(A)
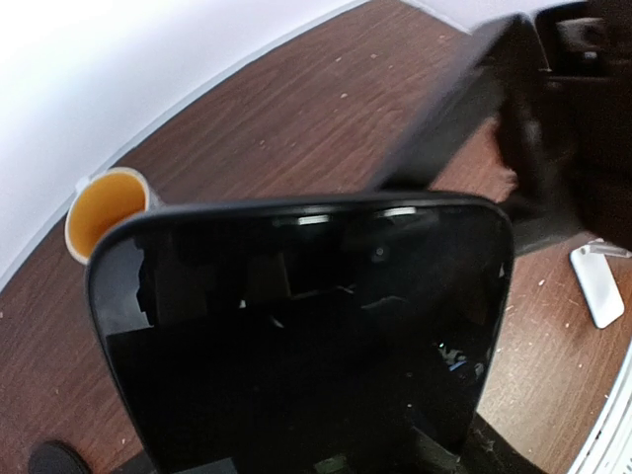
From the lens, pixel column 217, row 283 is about 46 mm away.
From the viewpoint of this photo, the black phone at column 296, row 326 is 51 mm away.
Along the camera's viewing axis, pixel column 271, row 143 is 401 mm out.
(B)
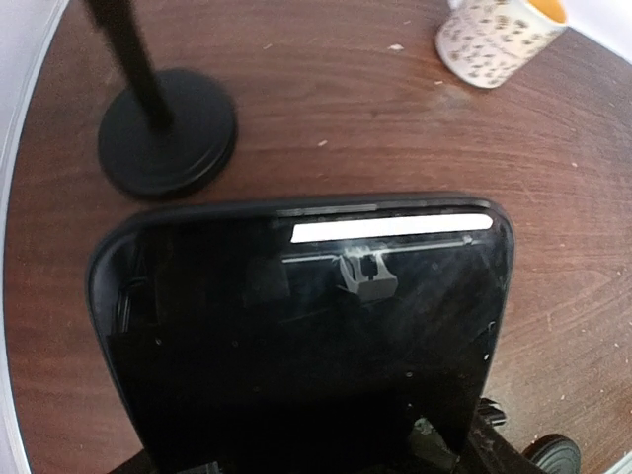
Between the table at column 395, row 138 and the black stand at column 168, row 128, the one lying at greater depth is the table.
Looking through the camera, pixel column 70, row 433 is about 177 mm away.
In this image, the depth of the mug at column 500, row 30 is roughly 216 mm.
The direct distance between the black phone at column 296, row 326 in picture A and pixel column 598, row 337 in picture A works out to 459 mm.
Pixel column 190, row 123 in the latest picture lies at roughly 218 mm from the camera.
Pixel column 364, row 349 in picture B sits 61 mm from the camera.
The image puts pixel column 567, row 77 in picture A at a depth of 68 mm.
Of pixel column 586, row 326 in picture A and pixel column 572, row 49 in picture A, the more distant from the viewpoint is pixel column 586, row 326 in picture A.
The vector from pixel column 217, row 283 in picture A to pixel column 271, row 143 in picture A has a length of 384 mm.
